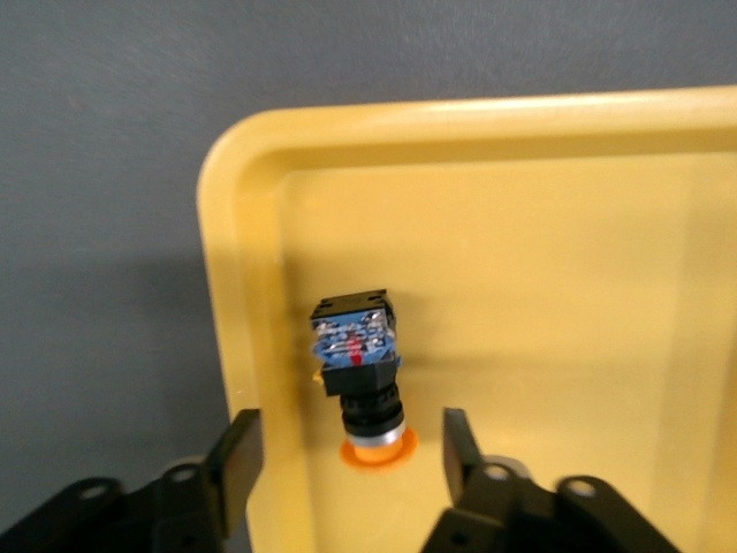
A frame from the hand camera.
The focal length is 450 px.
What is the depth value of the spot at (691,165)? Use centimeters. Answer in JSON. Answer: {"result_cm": 19.4}
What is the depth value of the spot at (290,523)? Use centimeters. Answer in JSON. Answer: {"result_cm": 23.5}
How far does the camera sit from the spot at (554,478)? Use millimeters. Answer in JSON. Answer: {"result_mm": 239}
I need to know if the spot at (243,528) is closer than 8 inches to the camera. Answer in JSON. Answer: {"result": false}
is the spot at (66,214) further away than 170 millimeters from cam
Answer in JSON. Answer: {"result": true}
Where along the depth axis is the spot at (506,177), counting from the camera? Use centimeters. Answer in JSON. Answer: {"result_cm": 19.8}
